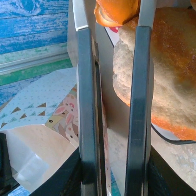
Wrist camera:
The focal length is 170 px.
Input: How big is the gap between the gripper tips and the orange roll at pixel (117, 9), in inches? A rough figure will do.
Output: 4in.
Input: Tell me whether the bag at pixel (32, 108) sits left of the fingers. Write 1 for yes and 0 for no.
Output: 1
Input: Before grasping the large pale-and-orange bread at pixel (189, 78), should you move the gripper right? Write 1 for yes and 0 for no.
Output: 1
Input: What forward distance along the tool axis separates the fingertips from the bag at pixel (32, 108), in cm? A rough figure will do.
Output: 15cm.
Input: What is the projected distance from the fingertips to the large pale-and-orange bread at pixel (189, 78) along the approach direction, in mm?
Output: 25mm.
